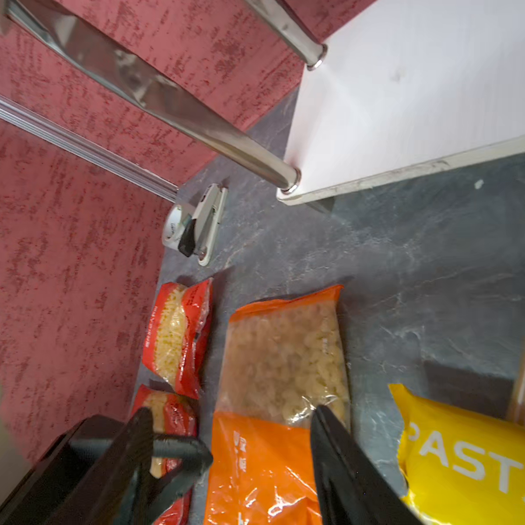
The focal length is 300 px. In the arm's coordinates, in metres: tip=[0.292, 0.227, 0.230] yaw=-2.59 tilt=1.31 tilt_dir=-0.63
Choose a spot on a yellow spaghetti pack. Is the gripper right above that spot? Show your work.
Yellow spaghetti pack: at (487, 471)
Going straight down, the gripper lands at: (452, 448)
Offset right in the image ≈ 0.012 m
Offset up in the image ≈ -0.011 m
Image right, in the arm's axes = (cos(yaw), sin(yaw)) = (cos(-2.59), sin(-2.59)) = (-0.852, -0.524)
Image up, in the arm's axes = (-sin(yaw), cos(yaw)) = (0.524, -0.852)
Move = offset right × image right + offset up × image up = 0.012 × (-0.852, -0.524) + (-0.011) × (0.524, -0.852) = (-0.016, 0.003) m
Target = tip + move = (0.292, 0.227) + (-0.016, 0.003) = (0.276, 0.230) m
Length of the move = √((-0.016)² + 0.003²) = 0.016 m
Lined up (within 0.02 m)? 0.016 < 0.02, so yes
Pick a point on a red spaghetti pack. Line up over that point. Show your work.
Red spaghetti pack: at (178, 359)
Going straight down, the gripper lands at: (452, 448)
Offset right in the image ≈ -0.362 m
Offset up in the image ≈ 0.146 m
Image right, in the arm's axes = (cos(yaw), sin(yaw)) = (cos(-2.59), sin(-2.59)) = (-0.852, -0.524)
Image up, in the arm's axes = (-sin(yaw), cos(yaw)) = (0.524, -0.852)
Move = offset right × image right + offset up × image up = -0.362 × (-0.852, -0.524) + 0.146 × (0.524, -0.852) = (0.385, 0.065) m
Target = tip + move = (0.292, 0.227) + (0.385, 0.065) = (0.677, 0.292) m
Length of the move = √(0.385² + 0.065²) = 0.390 m
Lined up before the move (within 0.02 m)? 0.390 ≥ 0.02, so no
